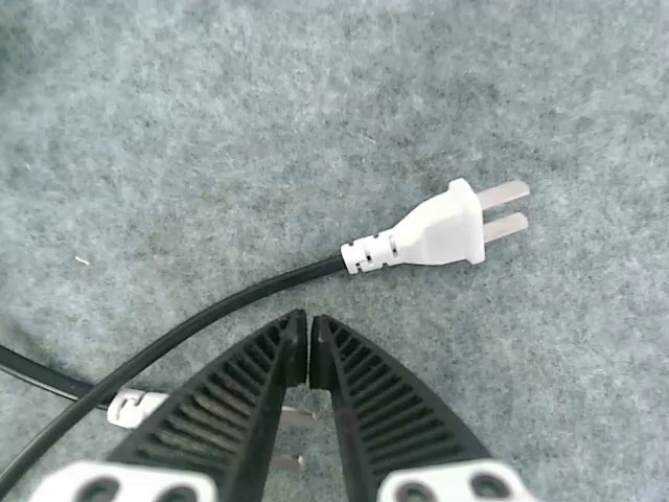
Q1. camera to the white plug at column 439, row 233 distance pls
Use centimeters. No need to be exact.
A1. 13

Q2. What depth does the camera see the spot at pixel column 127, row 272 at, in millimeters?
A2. 135

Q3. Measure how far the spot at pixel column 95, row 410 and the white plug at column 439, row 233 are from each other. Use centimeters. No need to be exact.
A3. 11

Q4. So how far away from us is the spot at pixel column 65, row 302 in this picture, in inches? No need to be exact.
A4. 5

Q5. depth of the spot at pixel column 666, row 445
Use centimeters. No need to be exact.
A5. 15

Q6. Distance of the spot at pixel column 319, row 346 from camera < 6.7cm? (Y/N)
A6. N

